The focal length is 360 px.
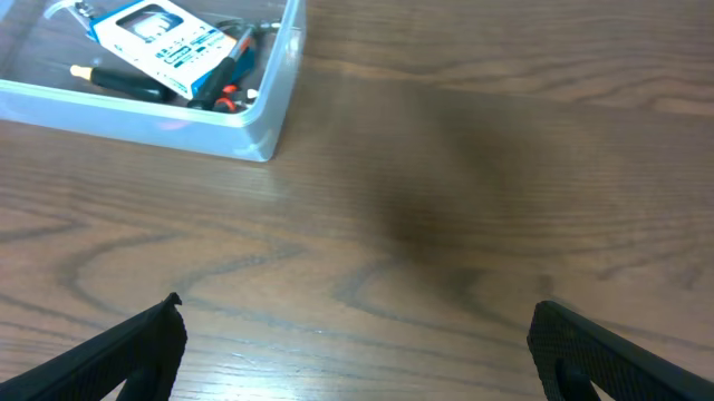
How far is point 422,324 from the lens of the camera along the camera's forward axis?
0.975ft

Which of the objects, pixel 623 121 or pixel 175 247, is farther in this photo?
pixel 623 121

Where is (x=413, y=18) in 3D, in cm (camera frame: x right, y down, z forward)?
(6.6, -19.9, 39.6)

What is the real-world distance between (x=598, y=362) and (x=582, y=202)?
0.314 meters

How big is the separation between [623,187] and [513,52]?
17.4 cm

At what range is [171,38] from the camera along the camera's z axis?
0.329 m

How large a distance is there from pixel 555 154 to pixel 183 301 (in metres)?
0.363

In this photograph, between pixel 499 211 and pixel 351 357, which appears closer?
pixel 351 357

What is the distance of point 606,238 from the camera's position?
32.3cm

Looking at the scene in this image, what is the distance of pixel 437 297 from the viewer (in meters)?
0.304

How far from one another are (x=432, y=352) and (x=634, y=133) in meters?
0.296

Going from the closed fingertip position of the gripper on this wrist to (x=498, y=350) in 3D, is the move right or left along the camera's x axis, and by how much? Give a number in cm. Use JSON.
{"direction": "right", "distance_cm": 11.7}

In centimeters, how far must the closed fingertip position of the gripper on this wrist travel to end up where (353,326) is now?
21.3

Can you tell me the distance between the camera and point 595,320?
0.987ft

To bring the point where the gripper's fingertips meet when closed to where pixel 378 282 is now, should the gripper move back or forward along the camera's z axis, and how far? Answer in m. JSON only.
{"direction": "forward", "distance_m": 0.212}

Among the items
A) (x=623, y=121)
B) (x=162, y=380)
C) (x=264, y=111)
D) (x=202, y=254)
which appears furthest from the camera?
(x=623, y=121)

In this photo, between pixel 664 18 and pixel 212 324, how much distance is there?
1.860ft

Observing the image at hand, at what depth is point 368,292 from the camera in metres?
0.304

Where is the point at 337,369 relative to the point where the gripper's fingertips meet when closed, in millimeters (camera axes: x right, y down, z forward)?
(-13, 100, 191)

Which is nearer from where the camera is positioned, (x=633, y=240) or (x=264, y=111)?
(x=264, y=111)

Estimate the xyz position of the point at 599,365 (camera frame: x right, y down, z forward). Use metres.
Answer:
(0.047, 0.032, 0.068)

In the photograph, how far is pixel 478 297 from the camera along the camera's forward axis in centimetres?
30.5

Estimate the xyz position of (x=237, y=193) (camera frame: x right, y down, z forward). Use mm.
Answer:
(-106, -5, 329)

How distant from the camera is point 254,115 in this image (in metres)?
0.243

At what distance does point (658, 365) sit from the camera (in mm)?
62

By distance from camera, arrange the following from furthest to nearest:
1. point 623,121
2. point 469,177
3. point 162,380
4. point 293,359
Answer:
1. point 623,121
2. point 469,177
3. point 293,359
4. point 162,380

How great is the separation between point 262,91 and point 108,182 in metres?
0.190
